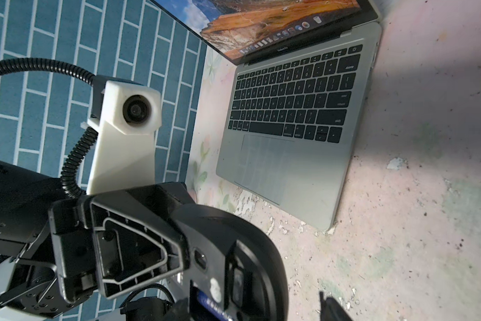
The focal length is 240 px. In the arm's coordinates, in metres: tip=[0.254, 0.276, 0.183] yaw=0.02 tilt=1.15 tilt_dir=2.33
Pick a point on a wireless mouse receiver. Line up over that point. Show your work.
Wireless mouse receiver: pixel (238, 283)
Going straight down, the gripper lands at: (251, 307)
Error right in the picture ≈ -0.003 m
Error up in the picture ≈ 0.009 m
Picture right, in the arm's axes = (cos(yaw), sin(yaw)) = (cos(0.02), sin(0.02)) = (1.000, 0.020)
Picture up, in the arm's axes = (-sin(yaw), cos(yaw)) = (-0.020, 1.000)
Move = error right × picture right + error up × picture up = -0.003 × (1.000, 0.020) + 0.009 × (-0.020, 1.000) = (-0.003, 0.009) m
Target = tip + move = (0.254, 0.276) + (-0.003, 0.009) = (0.251, 0.285) m
Distance to move = √((-0.003)² + 0.009²) = 0.009 m
Already lined up (within 0.02 m)? 0.009 < 0.02, so yes
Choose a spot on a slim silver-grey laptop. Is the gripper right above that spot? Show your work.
Slim silver-grey laptop: pixel (291, 174)
Going straight down, the gripper lands at: (251, 307)
Error right in the picture ≈ -0.136 m (measured parallel to the ground, though from here the point appears right of the landing spot)
Error up in the picture ≈ 0.109 m
Picture right, in the arm's axes = (cos(yaw), sin(yaw)) = (cos(0.02), sin(0.02)) = (1.000, 0.020)
Picture up, in the arm's axes = (-sin(yaw), cos(yaw)) = (-0.020, 1.000)
Move = error right × picture right + error up × picture up = -0.136 × (1.000, 0.020) + 0.109 × (-0.020, 1.000) = (-0.138, 0.106) m
Target = tip + move = (0.254, 0.276) + (-0.138, 0.106) = (0.116, 0.382) m
Distance to move = √((-0.138)² + 0.106²) = 0.174 m
Lined up (within 0.02 m)? 0.174 ≥ 0.02, so no
